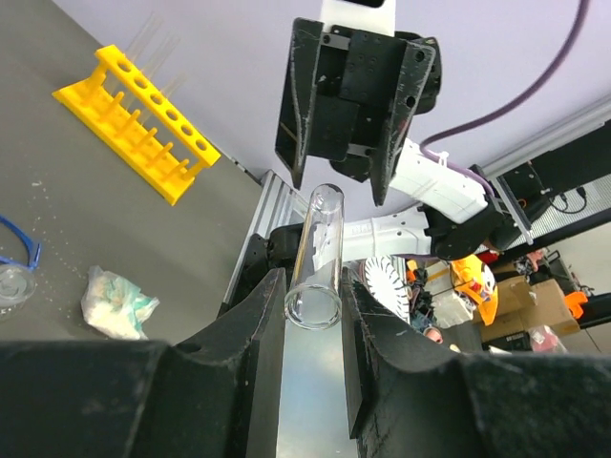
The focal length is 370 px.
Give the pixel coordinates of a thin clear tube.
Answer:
(317, 250)

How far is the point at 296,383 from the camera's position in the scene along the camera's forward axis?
0.66 m

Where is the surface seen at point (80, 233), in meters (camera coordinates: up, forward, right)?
(-0.005, 0.496, -0.308)

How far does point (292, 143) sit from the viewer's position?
291 mm

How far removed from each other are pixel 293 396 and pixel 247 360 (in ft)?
2.08

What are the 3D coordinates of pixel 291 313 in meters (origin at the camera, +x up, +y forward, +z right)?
(-0.030, 0.135, -0.007)

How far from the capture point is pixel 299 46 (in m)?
0.26

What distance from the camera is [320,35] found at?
0.862 feet

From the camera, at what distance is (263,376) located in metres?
0.09

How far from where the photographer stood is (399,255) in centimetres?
59.3

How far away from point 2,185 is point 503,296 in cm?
417.5

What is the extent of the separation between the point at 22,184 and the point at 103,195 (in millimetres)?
100

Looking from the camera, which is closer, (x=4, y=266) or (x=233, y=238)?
(x=4, y=266)

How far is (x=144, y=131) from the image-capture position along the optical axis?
635mm

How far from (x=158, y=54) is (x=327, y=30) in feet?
1.93

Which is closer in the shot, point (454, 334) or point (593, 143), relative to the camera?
point (593, 143)

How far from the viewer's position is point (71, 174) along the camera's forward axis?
52.2 cm

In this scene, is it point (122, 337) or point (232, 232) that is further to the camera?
point (232, 232)
